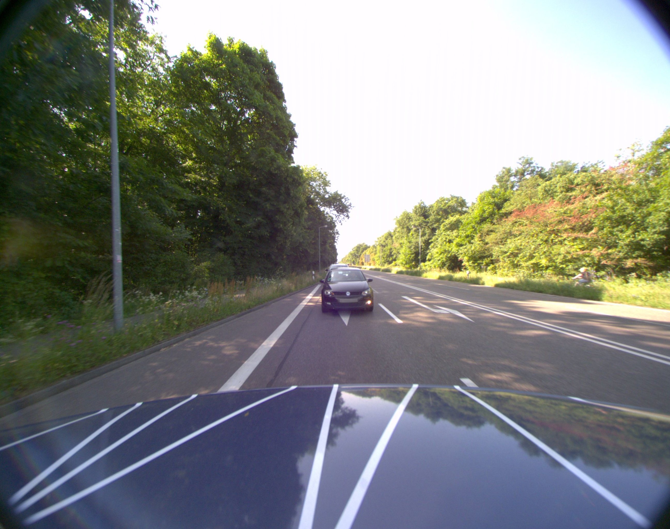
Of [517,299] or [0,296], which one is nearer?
[0,296]

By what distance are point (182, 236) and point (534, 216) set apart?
81.2 ft

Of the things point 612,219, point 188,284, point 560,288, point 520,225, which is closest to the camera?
point 188,284

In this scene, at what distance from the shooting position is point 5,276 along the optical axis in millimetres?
5617

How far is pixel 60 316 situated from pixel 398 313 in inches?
392

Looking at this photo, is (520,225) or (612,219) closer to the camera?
(612,219)

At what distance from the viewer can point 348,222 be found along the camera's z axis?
1624 inches

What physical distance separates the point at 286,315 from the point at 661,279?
65.3 feet

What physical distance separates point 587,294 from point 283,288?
47.1ft

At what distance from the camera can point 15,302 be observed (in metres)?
5.78

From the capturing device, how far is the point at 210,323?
6.27 metres

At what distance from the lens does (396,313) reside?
25.6 ft

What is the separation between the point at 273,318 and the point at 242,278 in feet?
34.8

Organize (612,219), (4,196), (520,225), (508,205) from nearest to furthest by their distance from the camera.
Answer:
1. (4,196)
2. (612,219)
3. (520,225)
4. (508,205)

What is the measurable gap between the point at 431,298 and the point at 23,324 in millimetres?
13134

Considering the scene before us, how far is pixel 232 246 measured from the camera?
609 inches

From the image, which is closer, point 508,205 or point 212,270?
point 212,270

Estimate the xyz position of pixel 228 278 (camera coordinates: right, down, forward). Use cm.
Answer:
(-696, 76, 1517)

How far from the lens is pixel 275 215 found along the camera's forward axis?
55.6ft

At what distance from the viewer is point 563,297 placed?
11.7 meters

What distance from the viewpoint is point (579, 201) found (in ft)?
53.1

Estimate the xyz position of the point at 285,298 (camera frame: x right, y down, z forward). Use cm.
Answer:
(-250, 153, 1161)

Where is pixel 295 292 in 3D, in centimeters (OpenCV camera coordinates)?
(-237, 143, 1349)
